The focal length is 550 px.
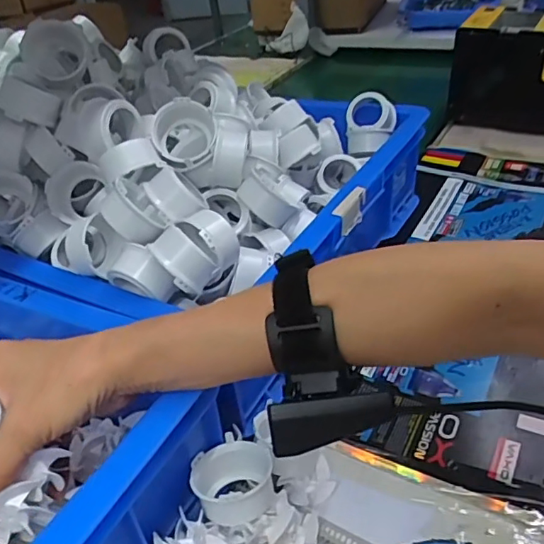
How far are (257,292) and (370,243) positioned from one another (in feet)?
1.122

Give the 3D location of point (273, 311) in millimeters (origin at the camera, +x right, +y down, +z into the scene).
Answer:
(1, 21, 291)

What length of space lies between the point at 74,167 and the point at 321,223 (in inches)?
8.45

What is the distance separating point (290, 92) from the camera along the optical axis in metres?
1.255

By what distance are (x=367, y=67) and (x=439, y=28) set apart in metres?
0.168

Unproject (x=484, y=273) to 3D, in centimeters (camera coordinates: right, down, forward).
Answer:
(10.2, 0.1, 26.6)

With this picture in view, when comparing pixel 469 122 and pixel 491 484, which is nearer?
pixel 491 484

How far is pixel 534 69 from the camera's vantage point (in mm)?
750

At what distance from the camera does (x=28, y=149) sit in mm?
459

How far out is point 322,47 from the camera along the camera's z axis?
1.243 m

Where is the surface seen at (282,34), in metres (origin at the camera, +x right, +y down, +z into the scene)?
(0.023, -0.542, 1.259)

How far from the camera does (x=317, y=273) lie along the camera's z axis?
293 mm

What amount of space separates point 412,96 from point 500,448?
3.360 ft

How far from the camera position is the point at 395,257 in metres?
0.287

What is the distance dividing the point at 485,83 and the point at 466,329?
0.662 metres

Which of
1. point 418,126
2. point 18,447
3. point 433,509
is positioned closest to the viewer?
point 18,447

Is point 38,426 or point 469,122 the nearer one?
point 38,426

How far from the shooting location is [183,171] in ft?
1.501

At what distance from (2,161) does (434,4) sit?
1110mm

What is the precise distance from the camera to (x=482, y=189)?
2.307 feet

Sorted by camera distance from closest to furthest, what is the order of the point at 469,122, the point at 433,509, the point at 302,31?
the point at 433,509
the point at 469,122
the point at 302,31

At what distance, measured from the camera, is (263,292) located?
0.304 m

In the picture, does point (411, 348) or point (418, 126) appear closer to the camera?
point (411, 348)
